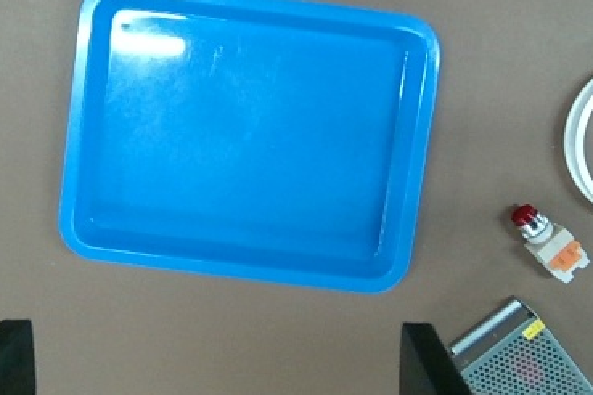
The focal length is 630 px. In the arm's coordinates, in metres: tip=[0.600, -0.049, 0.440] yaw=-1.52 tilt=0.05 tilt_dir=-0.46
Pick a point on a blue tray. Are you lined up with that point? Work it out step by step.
Blue tray: at (248, 130)
Where the gripper would land: (235, 165)
Offset right in the picture ~ 0.013 m
Offset up in the picture ~ 0.033 m
Picture right, in the arm's axes = (cos(yaw), sin(yaw)) = (cos(-1.52), sin(-1.52)) = (0.051, -0.999)
Picture up, in the arm's axes = (-sin(yaw), cos(yaw)) = (0.999, 0.051)
Move = offset right * picture right + offset up * picture up = 0.013 * (0.051, -0.999) + 0.033 * (0.999, 0.051) = (0.034, -0.011) m
New position = tip + move = (0.600, -0.049) + (0.034, -0.011) = (0.634, -0.060) m
Length of the move = sqrt(0.034**2 + (-0.011)**2) = 0.036 m
Lined up (within 0.02 m)? 0.036 >= 0.02, so no
